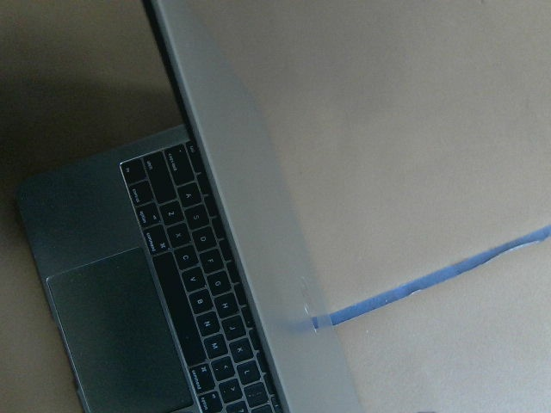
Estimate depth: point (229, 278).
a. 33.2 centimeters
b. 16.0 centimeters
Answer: a
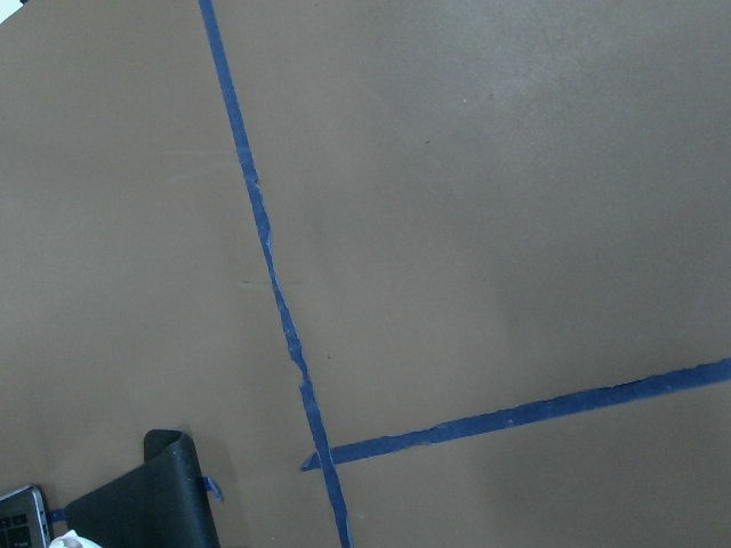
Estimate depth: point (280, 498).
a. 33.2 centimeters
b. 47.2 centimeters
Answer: a
